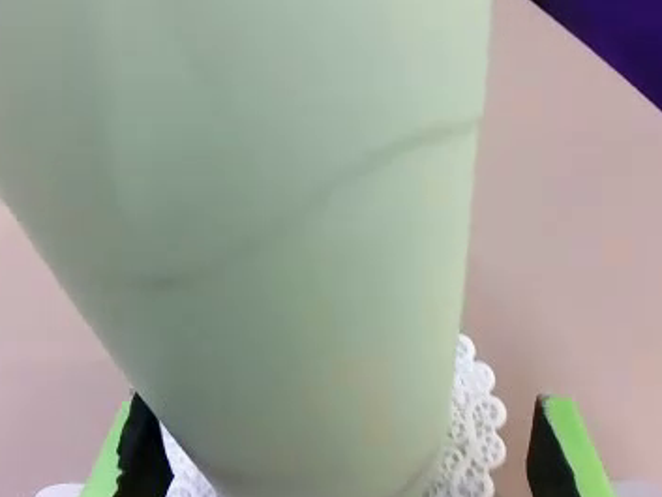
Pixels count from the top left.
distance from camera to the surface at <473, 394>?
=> 0.176m
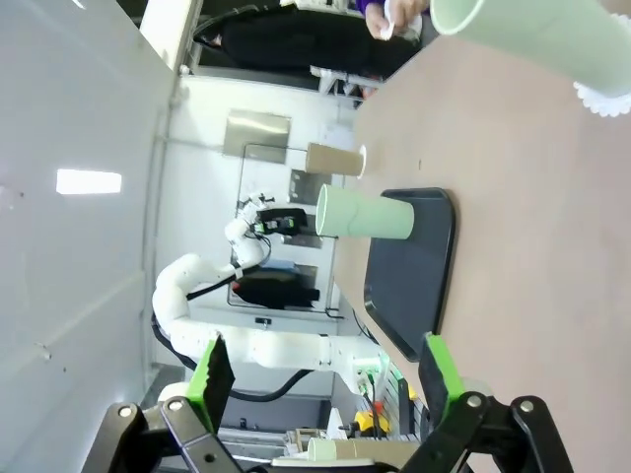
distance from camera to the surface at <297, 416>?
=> 4.788m
